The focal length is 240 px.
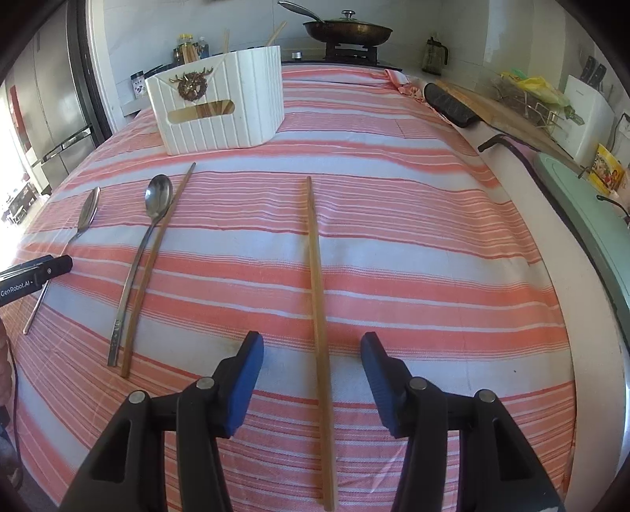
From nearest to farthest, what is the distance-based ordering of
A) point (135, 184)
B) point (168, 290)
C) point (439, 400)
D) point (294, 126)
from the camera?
point (439, 400) < point (168, 290) < point (135, 184) < point (294, 126)

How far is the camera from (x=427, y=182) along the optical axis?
0.21 meters

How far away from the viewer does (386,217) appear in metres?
0.18

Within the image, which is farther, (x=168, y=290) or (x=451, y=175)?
(x=451, y=175)

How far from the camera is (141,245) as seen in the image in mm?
168

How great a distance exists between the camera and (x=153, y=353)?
0.12 metres

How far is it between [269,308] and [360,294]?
54 millimetres

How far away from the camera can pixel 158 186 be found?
18.5 centimetres

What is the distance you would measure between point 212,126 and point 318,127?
5.46 inches

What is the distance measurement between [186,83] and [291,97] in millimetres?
272

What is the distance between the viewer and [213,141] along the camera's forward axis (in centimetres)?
25.0

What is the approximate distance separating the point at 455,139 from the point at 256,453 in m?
0.43

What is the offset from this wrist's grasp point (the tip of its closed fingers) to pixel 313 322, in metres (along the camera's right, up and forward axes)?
(0.000, 0.009, 0.002)

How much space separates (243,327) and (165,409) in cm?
7.0

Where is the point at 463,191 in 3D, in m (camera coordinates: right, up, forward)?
(0.151, 0.080, 0.196)

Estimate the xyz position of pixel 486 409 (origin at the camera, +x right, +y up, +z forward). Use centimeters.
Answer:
(5.9, -4.6, 5.5)

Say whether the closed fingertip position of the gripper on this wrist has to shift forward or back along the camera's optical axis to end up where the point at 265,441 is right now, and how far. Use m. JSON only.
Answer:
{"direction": "back", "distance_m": 0.036}

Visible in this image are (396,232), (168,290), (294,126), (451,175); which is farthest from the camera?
(294,126)

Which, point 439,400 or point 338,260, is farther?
point 338,260

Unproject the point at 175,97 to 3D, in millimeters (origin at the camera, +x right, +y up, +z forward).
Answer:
(-159, 205, 195)

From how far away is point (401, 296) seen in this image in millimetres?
139

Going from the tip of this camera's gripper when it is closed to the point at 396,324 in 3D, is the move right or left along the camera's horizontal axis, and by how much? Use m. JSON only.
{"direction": "right", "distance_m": 0.047}

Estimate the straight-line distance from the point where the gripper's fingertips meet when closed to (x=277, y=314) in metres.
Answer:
0.02

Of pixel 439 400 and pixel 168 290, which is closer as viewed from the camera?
pixel 439 400

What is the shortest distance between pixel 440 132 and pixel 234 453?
16.92 inches

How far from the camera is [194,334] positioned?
0.13 metres

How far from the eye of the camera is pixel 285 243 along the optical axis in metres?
0.17
